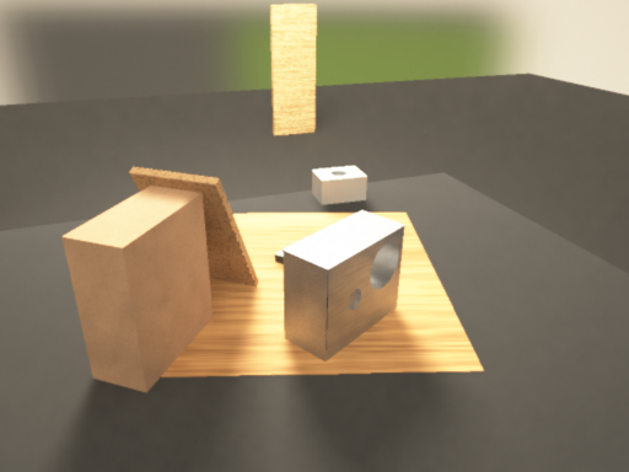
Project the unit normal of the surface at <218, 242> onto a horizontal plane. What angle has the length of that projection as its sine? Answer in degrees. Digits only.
63
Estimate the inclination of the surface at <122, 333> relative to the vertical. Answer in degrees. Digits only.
0
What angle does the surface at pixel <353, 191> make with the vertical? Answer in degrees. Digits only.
0
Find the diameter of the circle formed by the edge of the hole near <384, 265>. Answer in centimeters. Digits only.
4.3
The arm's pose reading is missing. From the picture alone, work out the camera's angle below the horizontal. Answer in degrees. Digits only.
26
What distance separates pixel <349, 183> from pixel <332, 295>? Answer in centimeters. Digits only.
34.3
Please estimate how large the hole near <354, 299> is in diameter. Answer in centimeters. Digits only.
1.9
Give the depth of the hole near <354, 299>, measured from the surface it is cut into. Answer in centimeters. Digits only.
0.3
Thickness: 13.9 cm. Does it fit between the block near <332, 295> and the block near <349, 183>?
yes
